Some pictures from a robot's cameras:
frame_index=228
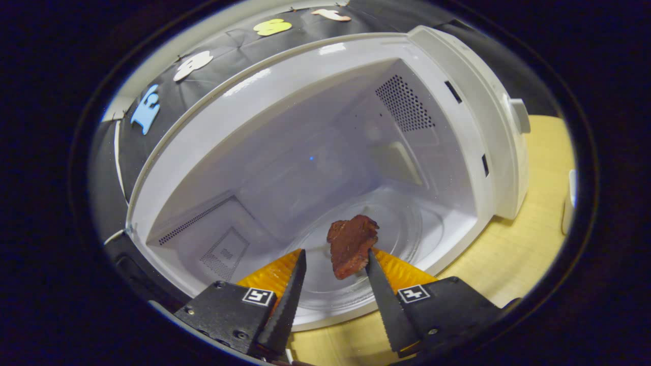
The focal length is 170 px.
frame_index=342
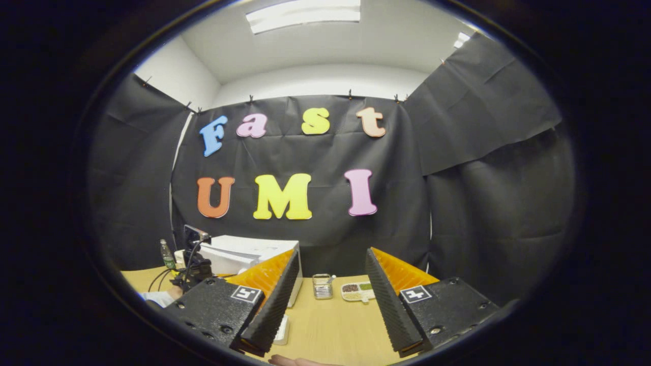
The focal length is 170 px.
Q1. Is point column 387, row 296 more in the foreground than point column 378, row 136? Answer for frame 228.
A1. Yes

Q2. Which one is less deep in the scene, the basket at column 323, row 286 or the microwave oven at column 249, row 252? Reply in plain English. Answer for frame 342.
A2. Weighing the basket at column 323, row 286 against the microwave oven at column 249, row 252 for camera distance, the nearer is the microwave oven.

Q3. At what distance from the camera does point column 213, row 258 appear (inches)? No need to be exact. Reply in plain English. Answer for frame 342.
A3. In camera coordinates, point column 213, row 258 has a depth of 17 in.

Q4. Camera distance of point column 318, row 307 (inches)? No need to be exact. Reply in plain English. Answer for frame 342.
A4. Point column 318, row 307 has a depth from the camera of 17 in.

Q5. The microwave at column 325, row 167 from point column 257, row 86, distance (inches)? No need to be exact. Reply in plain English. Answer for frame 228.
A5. The direct distance between the microwave at column 325, row 167 and point column 257, row 86 works out to 10 in.

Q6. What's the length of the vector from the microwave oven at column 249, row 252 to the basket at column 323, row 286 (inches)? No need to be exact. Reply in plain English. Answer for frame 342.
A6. Between the microwave oven at column 249, row 252 and the basket at column 323, row 286, the distance is 14 in.

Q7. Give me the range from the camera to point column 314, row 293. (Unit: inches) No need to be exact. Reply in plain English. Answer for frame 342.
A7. Point column 314, row 293 lies at roughly 22 in from the camera.

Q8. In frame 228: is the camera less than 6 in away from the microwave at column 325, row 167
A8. No

